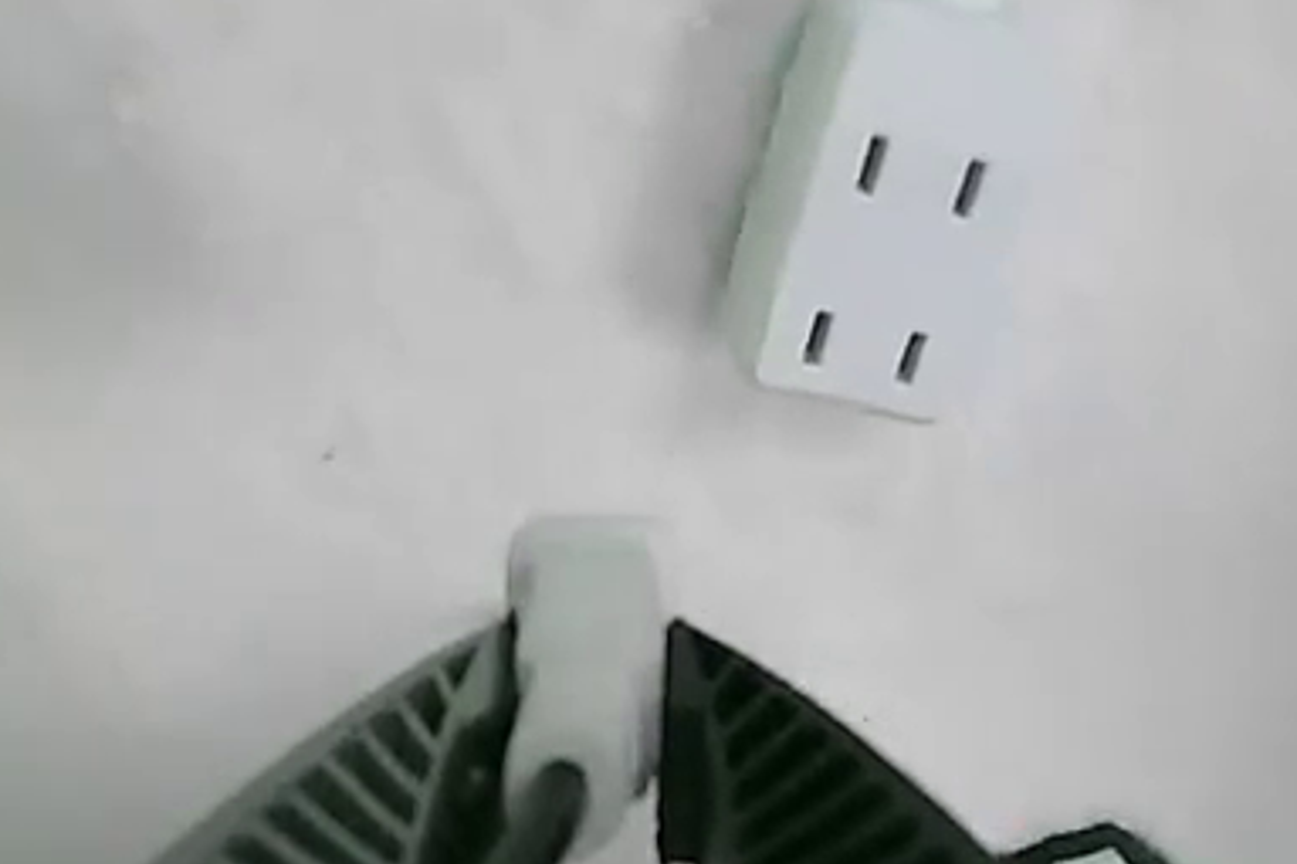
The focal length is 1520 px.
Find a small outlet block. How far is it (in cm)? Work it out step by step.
Location: (888, 232)
Endpoints: (771, 138), (1020, 201)
Span in pixels = sqrt((1020 - 771)^2 + (201 - 138)^2) = 257 px
Physical span ≈ 3.2 cm
Distance = focal length * physical span / span in pixels = 1520 * 3.2 / 257 = 18.9 cm
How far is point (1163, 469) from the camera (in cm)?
21.6
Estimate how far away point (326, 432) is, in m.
0.214
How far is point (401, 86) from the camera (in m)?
0.194
